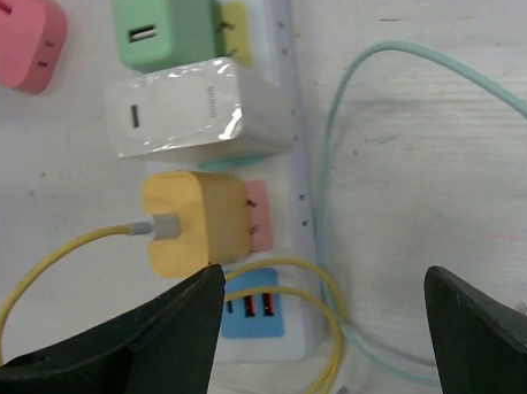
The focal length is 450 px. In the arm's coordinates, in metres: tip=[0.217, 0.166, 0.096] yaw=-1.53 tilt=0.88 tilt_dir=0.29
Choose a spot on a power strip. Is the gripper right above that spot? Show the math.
Power strip: at (266, 329)
Where the gripper would land: (373, 253)
Offset right in the image ≈ -0.046 m
Offset up in the image ≈ -0.034 m
Image right, in the arm's axes = (cos(yaw), sin(yaw)) = (cos(-1.53), sin(-1.53)) = (0.041, -0.999)
Image up, in the arm's axes = (-sin(yaw), cos(yaw)) = (0.999, 0.041)
Move = offset right · image right + offset up · image up = -0.046 · (0.041, -0.999) + (-0.034) · (0.999, 0.041) = (-0.036, 0.045) m
Target = tip + move = (0.217, 0.166) + (-0.036, 0.045) = (0.181, 0.211) m
Distance to move = √((-0.036)² + 0.045²) = 0.058 m
Lined up (within 0.02 m)? 0.058 ≥ 0.02, so no
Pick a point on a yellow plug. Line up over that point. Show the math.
Yellow plug: at (207, 200)
Where the gripper would land: (373, 253)
Offset right in the image ≈ -0.053 m
Offset up in the image ≈ 0.027 m
Image right, in the arm's axes = (cos(yaw), sin(yaw)) = (cos(-1.53), sin(-1.53)) = (0.041, -0.999)
Image up, in the arm's axes = (-sin(yaw), cos(yaw)) = (0.999, 0.041)
Move = offset right · image right + offset up · image up = -0.053 · (0.041, -0.999) + 0.027 · (0.999, 0.041) = (0.025, 0.054) m
Target = tip + move = (0.217, 0.166) + (0.025, 0.054) = (0.242, 0.220) m
Distance to move = √(0.025² + 0.054²) = 0.060 m
Lined up before the move (within 0.02 m)? 0.060 ≥ 0.02, so no
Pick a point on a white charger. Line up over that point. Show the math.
White charger: at (212, 108)
Where the gripper would land: (373, 253)
Offset right in the image ≈ -0.039 m
Offset up in the image ≈ 0.058 m
Image right, in the arm's axes = (cos(yaw), sin(yaw)) = (cos(-1.53), sin(-1.53)) = (0.041, -0.999)
Image up, in the arm's axes = (-sin(yaw), cos(yaw)) = (0.999, 0.041)
Move = offset right · image right + offset up · image up = -0.039 · (0.041, -0.999) + 0.058 · (0.999, 0.041) = (0.056, 0.041) m
Target = tip + move = (0.217, 0.166) + (0.056, 0.041) = (0.273, 0.207) m
Distance to move = √(0.056² + 0.041²) = 0.069 m
Lined up before the move (within 0.02 m)? 0.069 ≥ 0.02, so no
